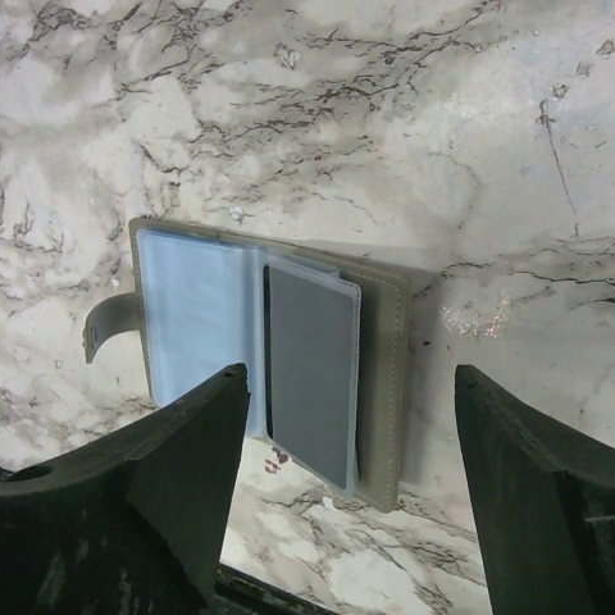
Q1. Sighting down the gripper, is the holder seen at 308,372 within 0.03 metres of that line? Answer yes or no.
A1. no

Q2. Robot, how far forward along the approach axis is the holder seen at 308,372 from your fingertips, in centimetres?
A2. Looks like 3.3 centimetres.

